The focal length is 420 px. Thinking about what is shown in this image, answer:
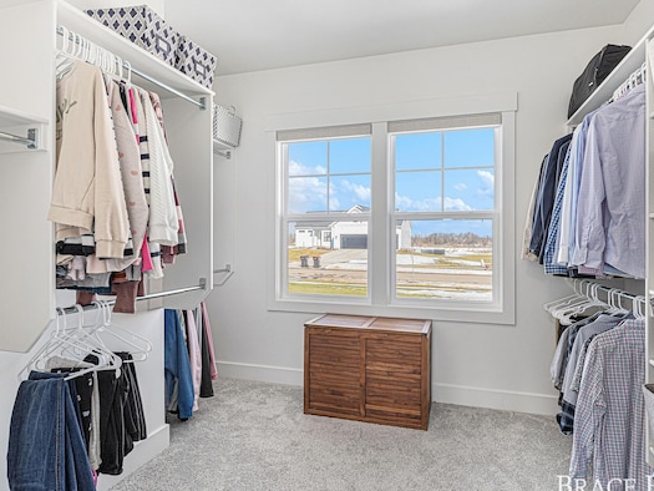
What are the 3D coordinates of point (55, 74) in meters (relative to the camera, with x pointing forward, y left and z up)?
(1.35, 0.84, 0.53)

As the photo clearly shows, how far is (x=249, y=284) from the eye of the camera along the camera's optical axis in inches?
141

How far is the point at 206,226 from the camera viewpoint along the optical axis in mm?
2104

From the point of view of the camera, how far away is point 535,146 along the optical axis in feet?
9.25

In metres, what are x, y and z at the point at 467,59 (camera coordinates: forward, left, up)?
(2.98, -1.02, 1.35)

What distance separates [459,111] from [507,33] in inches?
23.2

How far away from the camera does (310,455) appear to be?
2295mm

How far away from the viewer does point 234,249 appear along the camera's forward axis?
3.64m

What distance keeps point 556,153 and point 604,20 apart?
111 centimetres

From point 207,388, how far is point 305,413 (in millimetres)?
739

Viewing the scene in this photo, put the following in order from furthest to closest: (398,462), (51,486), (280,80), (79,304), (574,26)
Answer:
(280,80)
(574,26)
(398,462)
(79,304)
(51,486)

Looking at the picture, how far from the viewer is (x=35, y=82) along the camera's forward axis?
4.36 ft

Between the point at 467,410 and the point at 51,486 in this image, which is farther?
the point at 467,410

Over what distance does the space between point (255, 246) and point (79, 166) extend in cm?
226

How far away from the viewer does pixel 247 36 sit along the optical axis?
2.99 metres

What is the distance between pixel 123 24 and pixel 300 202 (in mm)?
1914

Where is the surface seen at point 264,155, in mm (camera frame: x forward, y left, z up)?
(3531, 514, 753)

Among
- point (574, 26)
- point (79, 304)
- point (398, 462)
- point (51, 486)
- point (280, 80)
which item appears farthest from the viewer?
point (280, 80)

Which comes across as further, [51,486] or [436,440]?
[436,440]

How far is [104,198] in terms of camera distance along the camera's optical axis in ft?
4.29

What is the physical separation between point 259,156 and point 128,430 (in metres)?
2.36

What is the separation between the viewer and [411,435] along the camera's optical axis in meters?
2.49

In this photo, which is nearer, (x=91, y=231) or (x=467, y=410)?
(x=91, y=231)
